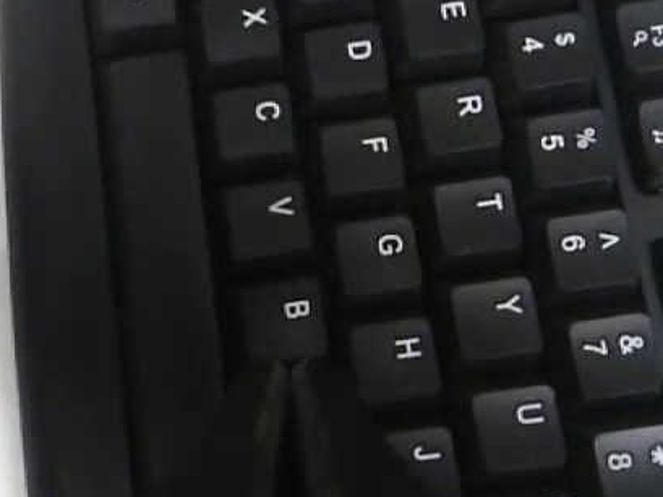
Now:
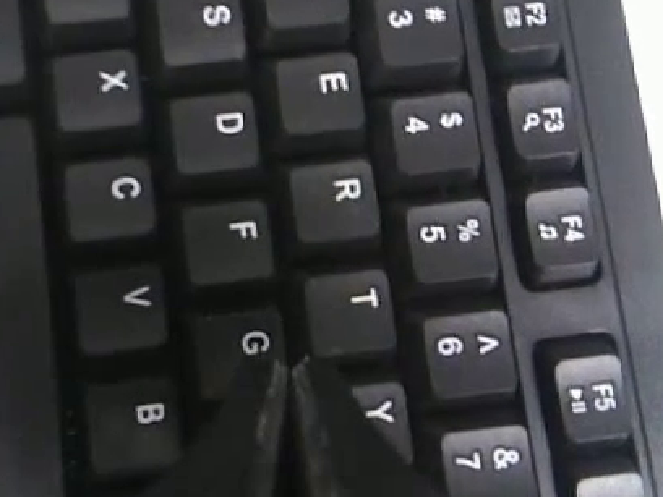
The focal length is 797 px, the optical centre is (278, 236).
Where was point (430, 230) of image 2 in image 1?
[549, 139]
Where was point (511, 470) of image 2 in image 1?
[637, 354]
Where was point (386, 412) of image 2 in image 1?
[516, 304]
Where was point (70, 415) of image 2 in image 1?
[226, 312]
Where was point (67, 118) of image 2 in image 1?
[214, 51]
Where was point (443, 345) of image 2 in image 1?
[567, 242]
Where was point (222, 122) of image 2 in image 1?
[353, 49]
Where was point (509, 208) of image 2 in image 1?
[622, 118]
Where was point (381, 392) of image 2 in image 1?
[511, 286]
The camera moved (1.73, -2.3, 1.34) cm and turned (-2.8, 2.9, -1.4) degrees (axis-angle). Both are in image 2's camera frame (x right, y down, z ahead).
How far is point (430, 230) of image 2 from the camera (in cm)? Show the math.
Match in image 1: (549, 139)
Lens distortion: small
Corrected for the turn = (549, 139) rotated by (2.8, -2.9, 1.4) degrees = (509, 107)
Parallax in y = 107 - 230 = -123 px
Pixels from centre = 107 - 236 = -129 px
Depth = (focal length * move down - pixels from centre * move ahead) / parallax = (797 * (-2.3) - (-129) * 1.34) / (-123) = (-1833.1 - (-172.86)) / (-123) = -1660.24 / (-123) = 13.5 cm
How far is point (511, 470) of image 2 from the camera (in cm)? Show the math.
Match in image 1: (637, 354)
Lens distortion: small
Corrected for the turn = (637, 354) rotated by (2.8, -2.9, 1.4) degrees = (585, 320)
Parallax in y = 320 - 470 = -150 px
Pixels from centre = 320 - 236 = 84 px
Depth = (focal length * move down - pixels from centre * move ahead) / parallax = (797 * (-2.3) - 84 * 1.34) / (-150) = (-1833.1 - 112.56) / (-150) = -1945.66 / (-150) = 13.0 cm
